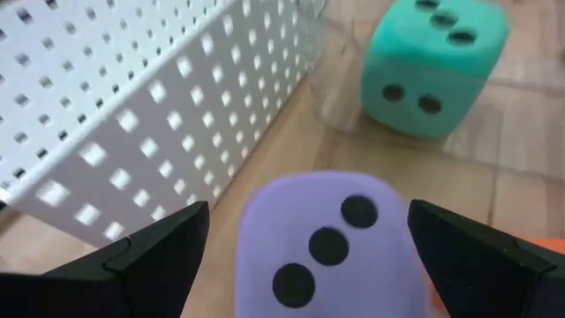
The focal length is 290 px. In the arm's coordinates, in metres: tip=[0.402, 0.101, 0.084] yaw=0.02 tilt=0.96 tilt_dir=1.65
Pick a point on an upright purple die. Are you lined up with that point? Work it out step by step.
Upright purple die: pixel (327, 243)
Going straight down, the gripper lands at: (311, 232)
Offset right in the picture ≈ 0.006 m
Offset up in the picture ≈ -0.005 m
Picture right, in the arm's axes = (cos(yaw), sin(yaw)) = (cos(0.02), sin(0.02)) = (1.000, 0.020)
Picture up, in the arm's axes = (-sin(yaw), cos(yaw)) = (-0.020, 1.000)
Move = offset right × picture right + offset up × picture up = 0.006 × (1.000, 0.020) + (-0.005) × (-0.020, 1.000) = (0.006, -0.005) m
New position = tip + move = (0.402, 0.101) + (0.006, -0.005) = (0.408, 0.096) m
Length of the move = √(0.006² + (-0.005)²) = 0.008 m
Lined up (within 0.02 m)? 0.008 < 0.02, so yes
